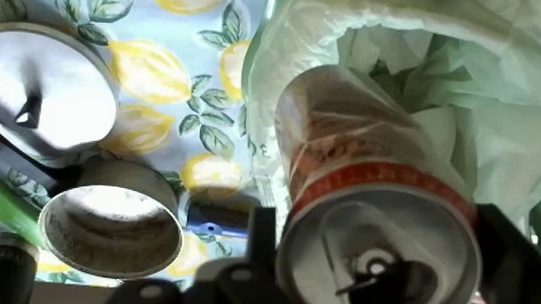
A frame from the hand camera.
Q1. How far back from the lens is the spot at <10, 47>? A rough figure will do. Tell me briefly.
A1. The camera is 53 centimetres from the spot at <10, 47>.

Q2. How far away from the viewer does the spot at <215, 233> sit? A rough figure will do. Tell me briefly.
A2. The camera is 71 centimetres from the spot at <215, 233>.

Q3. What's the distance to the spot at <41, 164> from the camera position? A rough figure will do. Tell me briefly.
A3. 61 centimetres or so.

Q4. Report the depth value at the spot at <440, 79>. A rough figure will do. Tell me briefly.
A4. Approximately 48 centimetres.

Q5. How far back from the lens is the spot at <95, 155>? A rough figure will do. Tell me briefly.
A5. Around 65 centimetres.

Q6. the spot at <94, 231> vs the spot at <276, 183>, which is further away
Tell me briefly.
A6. The spot at <94, 231> lies farther out.

